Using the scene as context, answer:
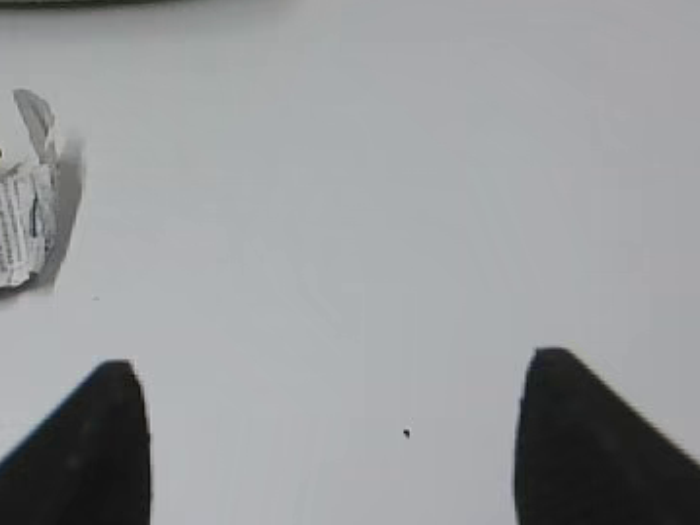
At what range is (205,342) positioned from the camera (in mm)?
390

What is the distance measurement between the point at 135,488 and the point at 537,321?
0.978 feet

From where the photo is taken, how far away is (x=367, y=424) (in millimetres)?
369

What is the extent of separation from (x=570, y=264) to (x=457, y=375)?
0.243 ft

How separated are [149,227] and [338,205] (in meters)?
0.085

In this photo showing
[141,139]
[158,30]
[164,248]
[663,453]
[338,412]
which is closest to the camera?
[663,453]

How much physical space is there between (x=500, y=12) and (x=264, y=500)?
0.946 feet

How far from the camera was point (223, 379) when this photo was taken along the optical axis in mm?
380

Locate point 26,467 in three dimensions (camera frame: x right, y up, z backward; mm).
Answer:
(-30, -19, -90)

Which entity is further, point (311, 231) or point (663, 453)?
point (311, 231)

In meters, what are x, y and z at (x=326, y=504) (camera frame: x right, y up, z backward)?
(-0.009, -0.088, -0.351)

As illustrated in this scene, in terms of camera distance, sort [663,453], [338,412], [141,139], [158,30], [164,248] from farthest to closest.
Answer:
1. [158,30]
2. [141,139]
3. [164,248]
4. [338,412]
5. [663,453]

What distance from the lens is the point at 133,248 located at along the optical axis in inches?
16.47

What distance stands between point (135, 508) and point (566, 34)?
429 millimetres

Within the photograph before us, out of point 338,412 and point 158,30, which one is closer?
point 338,412

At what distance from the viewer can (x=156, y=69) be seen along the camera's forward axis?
19.09 inches

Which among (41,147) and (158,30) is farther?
(158,30)

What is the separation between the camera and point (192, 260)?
414 millimetres

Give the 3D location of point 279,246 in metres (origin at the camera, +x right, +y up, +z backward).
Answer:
(-0.031, 0.007, -0.417)

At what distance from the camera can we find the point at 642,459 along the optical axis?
0.092m

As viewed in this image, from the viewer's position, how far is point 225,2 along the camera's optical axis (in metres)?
0.515

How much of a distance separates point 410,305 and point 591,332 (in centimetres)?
7.4

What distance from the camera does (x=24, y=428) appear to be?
371 mm
